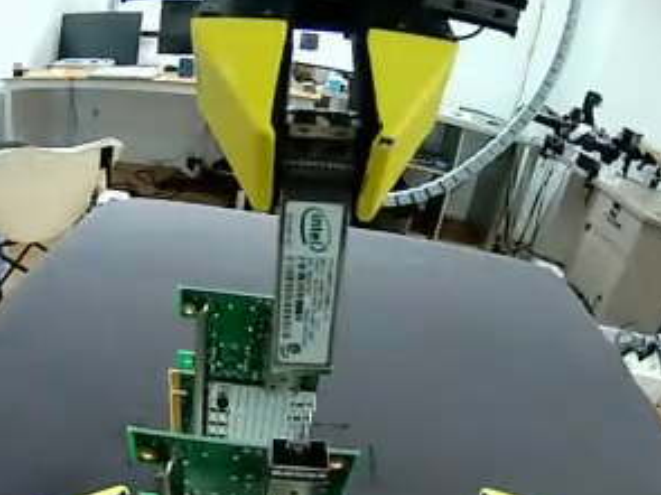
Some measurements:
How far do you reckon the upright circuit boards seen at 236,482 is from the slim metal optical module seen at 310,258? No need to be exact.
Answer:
7 centimeters.
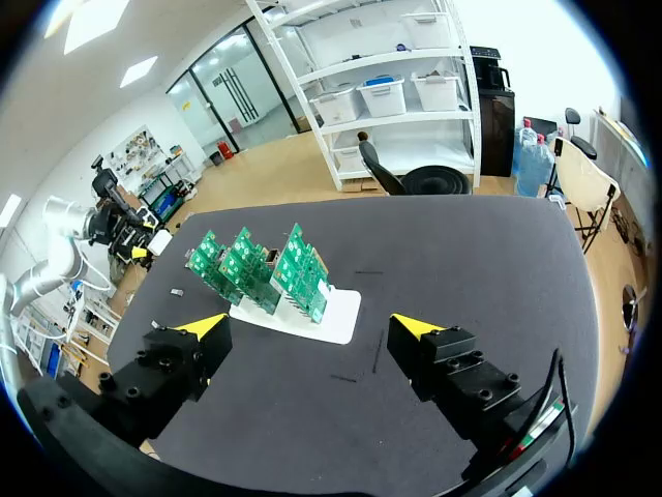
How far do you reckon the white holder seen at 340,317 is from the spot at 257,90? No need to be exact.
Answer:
382 centimeters.
